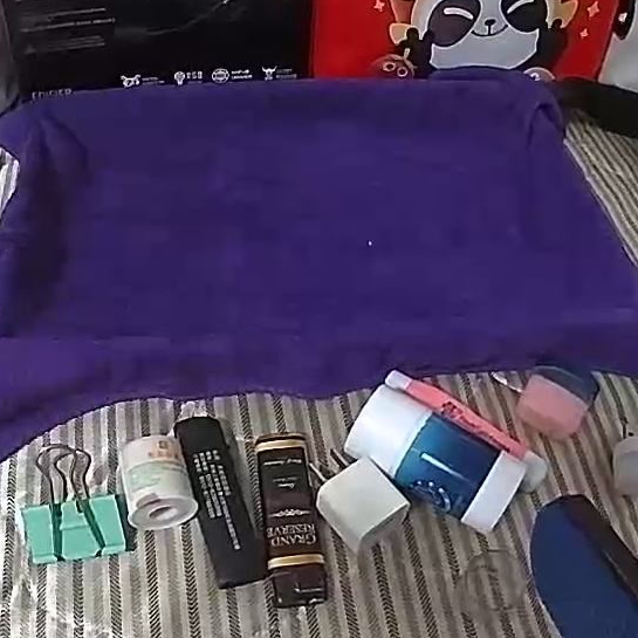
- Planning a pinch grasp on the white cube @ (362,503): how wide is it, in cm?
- About 3.1 centimeters across.
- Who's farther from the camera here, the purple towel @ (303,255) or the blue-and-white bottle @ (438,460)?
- I think the purple towel.
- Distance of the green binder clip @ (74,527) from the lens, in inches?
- Somewhere near 11.2 inches.
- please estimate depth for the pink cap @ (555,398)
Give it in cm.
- 31.6 centimeters from the camera.
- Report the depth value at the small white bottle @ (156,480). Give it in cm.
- About 28.3 centimeters from the camera.
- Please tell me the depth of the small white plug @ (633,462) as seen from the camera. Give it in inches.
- That's 11.6 inches.
